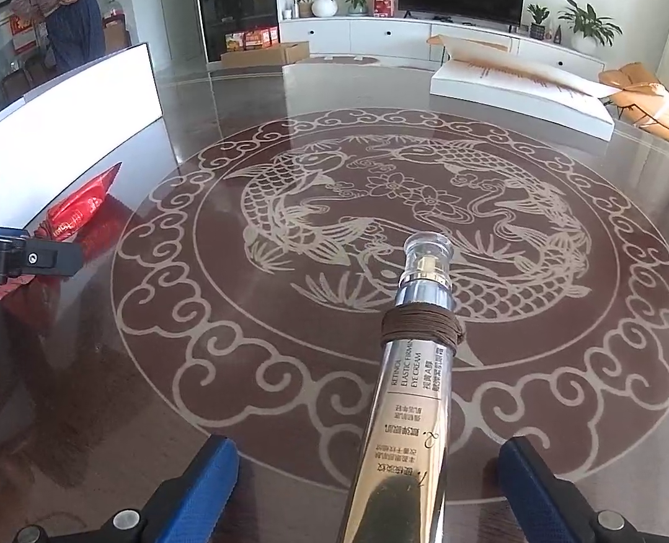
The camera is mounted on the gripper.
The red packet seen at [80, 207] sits 22.9 cm from the camera.
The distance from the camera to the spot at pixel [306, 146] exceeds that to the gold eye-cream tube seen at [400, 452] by 19.9 cm.
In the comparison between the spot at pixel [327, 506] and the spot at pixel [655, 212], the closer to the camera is the spot at pixel [327, 506].
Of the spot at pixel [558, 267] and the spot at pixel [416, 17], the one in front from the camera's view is the spot at pixel [558, 267].
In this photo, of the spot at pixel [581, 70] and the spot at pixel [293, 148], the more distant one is the spot at pixel [581, 70].
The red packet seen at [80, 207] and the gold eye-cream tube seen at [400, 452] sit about 26.3 cm from each other.
